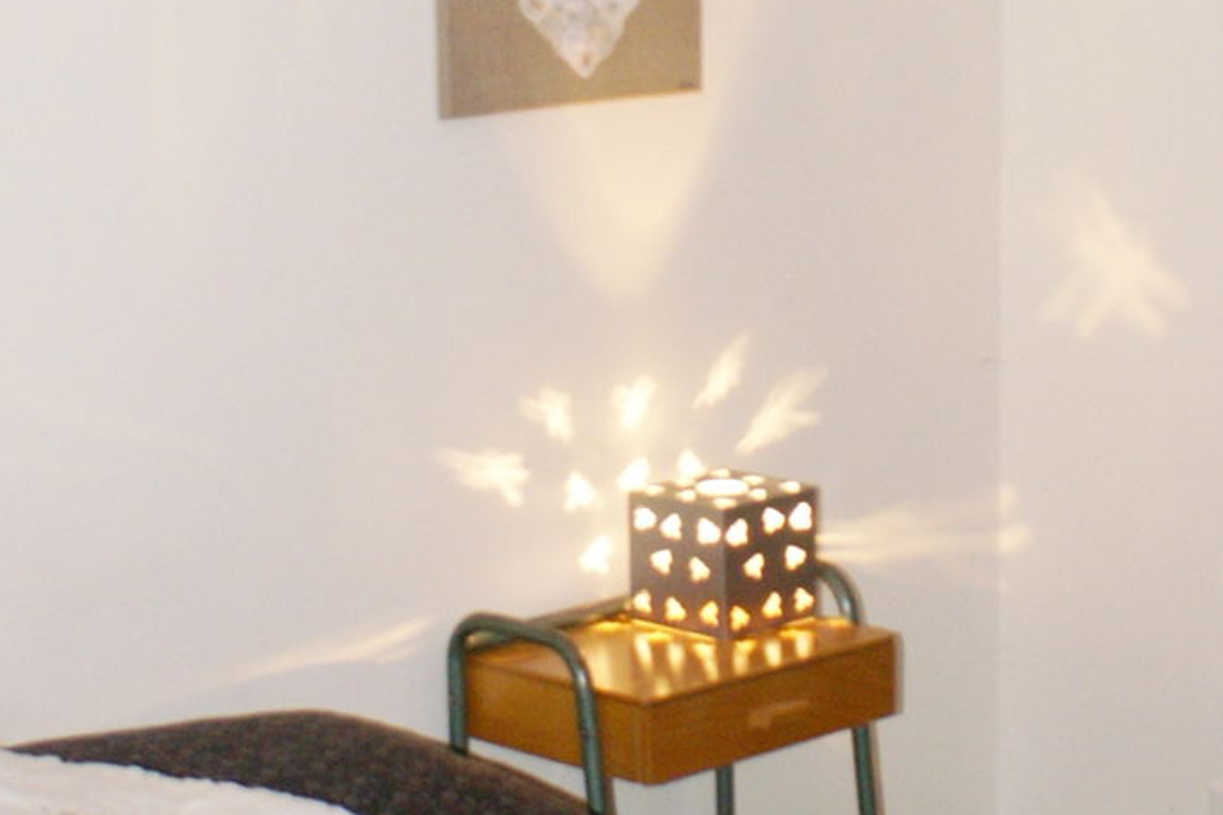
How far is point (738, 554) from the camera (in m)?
3.67
